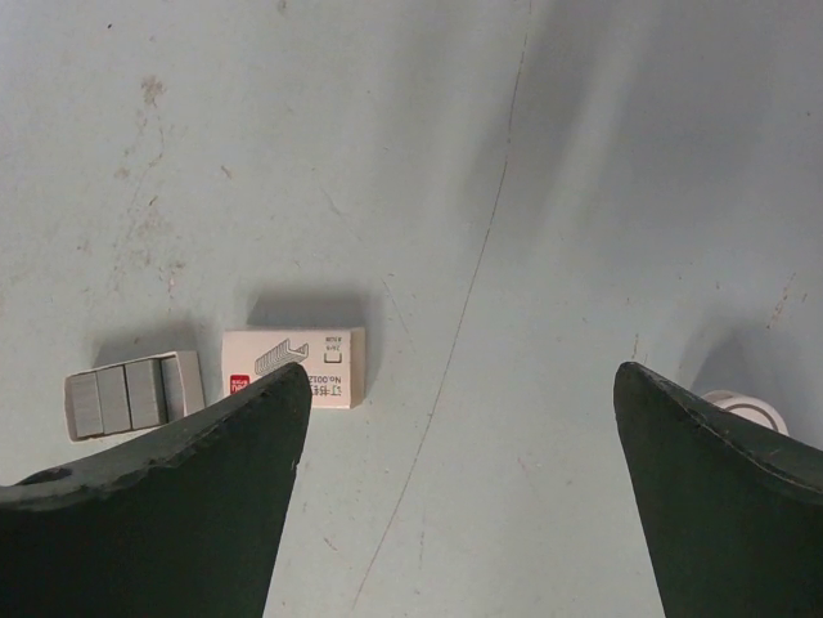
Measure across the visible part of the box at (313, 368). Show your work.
Physical size ≈ 5.6 cm
Endpoints: (223, 369), (364, 368)
Apparent size = √((364 - 223)² + (369 - 368)²) = 141 px
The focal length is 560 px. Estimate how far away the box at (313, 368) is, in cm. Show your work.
Distance = focal length × physical size / apparent size = 560 × 5.6 / 141 = 22.2 cm
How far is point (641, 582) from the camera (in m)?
0.204
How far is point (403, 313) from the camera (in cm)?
22.5
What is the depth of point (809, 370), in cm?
20.0
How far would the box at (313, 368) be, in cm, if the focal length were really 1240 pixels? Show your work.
Distance = focal length × physical size / apparent size = 1240 × 5.6 / 141 = 49.2 cm
